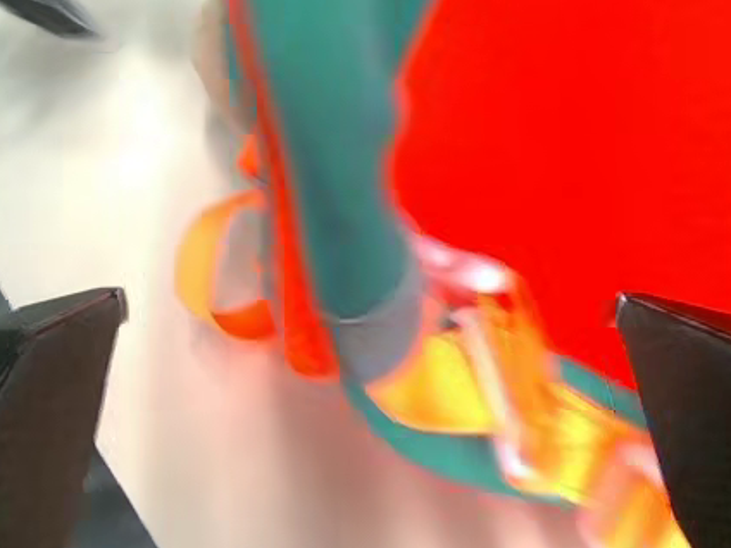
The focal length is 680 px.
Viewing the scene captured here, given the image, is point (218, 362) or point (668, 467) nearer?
point (668, 467)

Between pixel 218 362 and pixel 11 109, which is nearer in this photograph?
pixel 218 362

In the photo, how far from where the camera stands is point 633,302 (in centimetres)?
10.1

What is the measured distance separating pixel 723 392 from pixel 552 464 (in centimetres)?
8.9

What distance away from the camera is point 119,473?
9.22 inches

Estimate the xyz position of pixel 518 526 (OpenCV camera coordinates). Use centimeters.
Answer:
(4.5, 7.4, 20.2)

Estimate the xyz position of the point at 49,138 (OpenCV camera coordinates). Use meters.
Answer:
(-0.172, -0.074, 0.359)

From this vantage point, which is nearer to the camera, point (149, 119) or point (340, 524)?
point (340, 524)

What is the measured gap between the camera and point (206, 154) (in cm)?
32.1

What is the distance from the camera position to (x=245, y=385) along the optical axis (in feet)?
0.808

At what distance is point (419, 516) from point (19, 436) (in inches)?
6.48

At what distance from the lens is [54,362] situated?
75 millimetres

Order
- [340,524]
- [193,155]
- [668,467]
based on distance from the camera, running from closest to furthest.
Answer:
1. [668,467]
2. [340,524]
3. [193,155]

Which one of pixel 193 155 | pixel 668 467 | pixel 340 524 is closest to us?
pixel 668 467

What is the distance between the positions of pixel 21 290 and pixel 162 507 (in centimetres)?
13.5

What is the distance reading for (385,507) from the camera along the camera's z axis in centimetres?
21.4

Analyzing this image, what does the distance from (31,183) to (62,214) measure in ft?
0.117

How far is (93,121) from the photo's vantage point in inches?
14.08

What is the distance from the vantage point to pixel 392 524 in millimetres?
211

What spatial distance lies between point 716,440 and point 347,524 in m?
0.156

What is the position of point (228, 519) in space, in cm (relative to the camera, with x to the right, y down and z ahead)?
(-4.5, 8.0, 22.0)

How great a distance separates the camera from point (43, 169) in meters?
0.346

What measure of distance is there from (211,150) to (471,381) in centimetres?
20.9
